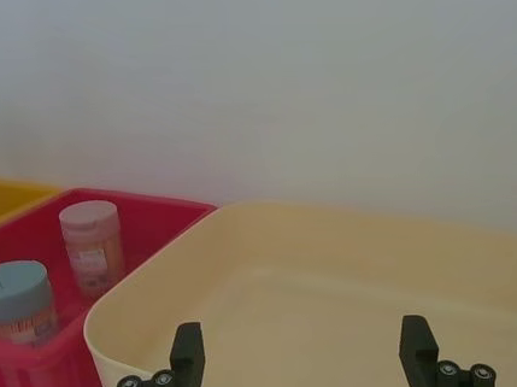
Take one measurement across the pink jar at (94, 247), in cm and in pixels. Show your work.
True size ≈ 4.3 cm
Edges: (68, 253), (119, 243)
Apparent size = √((119 − 68)² + (253 − 243)²) = 52 px
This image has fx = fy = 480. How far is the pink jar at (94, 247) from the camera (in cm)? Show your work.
Distance from the camera = focal length × true size / apparent size = 480 × 4.3 / 52 = 39.7 cm
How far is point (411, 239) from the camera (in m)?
0.43
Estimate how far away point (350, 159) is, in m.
0.44
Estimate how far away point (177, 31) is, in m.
0.43
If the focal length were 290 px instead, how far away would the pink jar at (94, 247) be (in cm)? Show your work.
Distance from the camera = focal length × true size / apparent size = 290 × 4.3 / 52 = 24.0 cm
